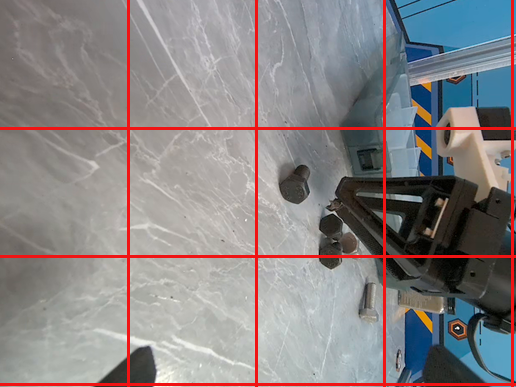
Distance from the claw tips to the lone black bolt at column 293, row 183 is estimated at 5.8 inches.
